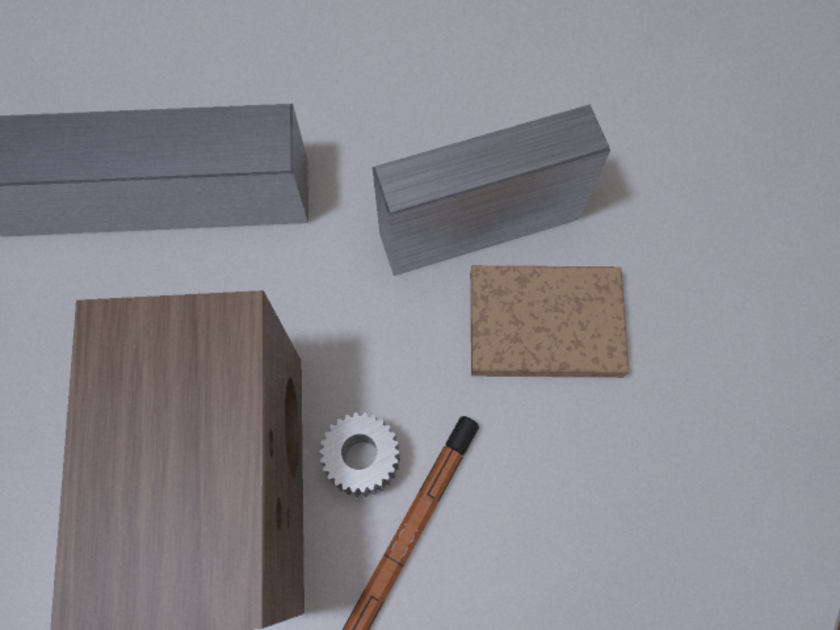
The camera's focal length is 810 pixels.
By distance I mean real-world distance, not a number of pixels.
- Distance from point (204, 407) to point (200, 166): 10.2 cm
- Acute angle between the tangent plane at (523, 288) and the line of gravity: 90°
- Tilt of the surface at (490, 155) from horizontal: 0°
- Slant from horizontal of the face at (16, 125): 0°
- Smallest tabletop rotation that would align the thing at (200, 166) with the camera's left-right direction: 3°
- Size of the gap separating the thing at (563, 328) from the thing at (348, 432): 3.8 cm
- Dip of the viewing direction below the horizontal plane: 72°
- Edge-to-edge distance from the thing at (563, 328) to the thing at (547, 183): 0.8 cm
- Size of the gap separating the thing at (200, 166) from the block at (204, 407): 5.7 cm
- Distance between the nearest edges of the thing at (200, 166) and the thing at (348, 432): 8.4 cm
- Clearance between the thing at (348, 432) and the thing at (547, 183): 5.9 cm
